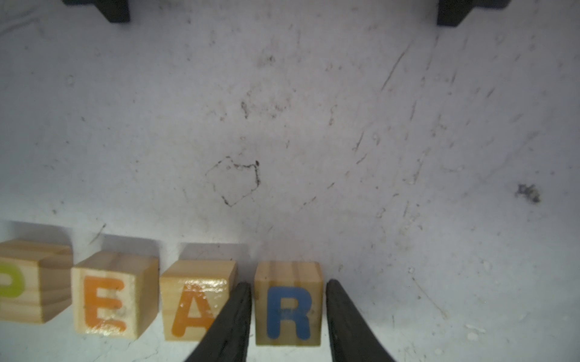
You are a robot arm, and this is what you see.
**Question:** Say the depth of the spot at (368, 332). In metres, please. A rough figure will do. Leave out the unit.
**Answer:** 0.06

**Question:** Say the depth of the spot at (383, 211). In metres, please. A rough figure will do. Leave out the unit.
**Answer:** 0.10

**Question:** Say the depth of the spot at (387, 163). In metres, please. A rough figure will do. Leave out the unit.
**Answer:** 0.09

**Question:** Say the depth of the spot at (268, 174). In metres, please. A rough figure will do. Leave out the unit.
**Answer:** 0.10

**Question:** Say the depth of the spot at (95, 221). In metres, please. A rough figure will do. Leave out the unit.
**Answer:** 0.10

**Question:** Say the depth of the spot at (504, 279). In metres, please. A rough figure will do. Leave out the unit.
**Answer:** 0.10

